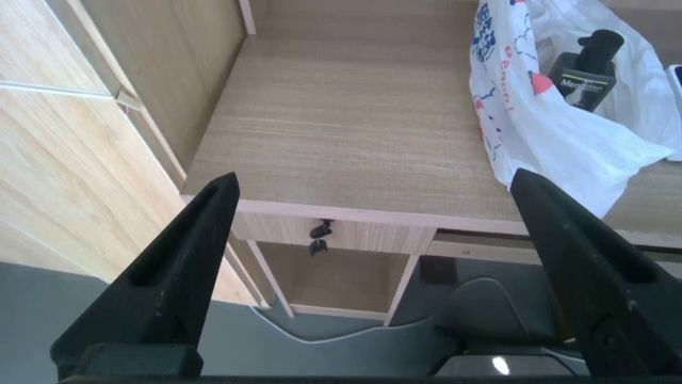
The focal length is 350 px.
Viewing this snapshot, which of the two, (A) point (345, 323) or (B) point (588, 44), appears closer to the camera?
(B) point (588, 44)

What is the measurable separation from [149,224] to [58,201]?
0.144 metres

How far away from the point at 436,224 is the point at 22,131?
0.499 meters

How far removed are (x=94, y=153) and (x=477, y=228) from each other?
46.9cm

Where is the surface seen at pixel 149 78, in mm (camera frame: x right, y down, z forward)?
(-204, -135, 383)

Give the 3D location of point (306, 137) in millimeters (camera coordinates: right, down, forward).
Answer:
(-42, -85, 461)

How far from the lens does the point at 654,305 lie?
7.4 centimetres

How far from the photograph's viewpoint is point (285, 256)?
0.832 m

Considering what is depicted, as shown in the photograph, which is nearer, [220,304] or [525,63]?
[525,63]

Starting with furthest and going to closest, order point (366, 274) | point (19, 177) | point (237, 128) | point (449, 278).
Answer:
point (449, 278) > point (366, 274) > point (19, 177) > point (237, 128)

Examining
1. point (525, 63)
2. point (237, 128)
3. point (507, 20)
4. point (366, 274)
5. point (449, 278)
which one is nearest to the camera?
point (525, 63)

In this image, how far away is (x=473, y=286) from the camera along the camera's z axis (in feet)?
3.489

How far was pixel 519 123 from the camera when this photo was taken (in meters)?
0.382

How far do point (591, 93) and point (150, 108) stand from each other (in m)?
0.495

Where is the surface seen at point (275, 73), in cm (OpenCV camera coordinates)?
(-9.5, -19.4, 53.0)

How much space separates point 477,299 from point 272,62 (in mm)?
868

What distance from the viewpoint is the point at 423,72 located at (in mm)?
534

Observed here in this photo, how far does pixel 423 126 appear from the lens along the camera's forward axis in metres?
0.472

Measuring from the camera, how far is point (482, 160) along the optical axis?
44.2cm

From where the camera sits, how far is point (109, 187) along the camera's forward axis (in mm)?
507

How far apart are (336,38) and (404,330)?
30.44 inches

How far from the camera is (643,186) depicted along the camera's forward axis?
42.9 centimetres

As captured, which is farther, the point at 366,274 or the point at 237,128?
the point at 366,274
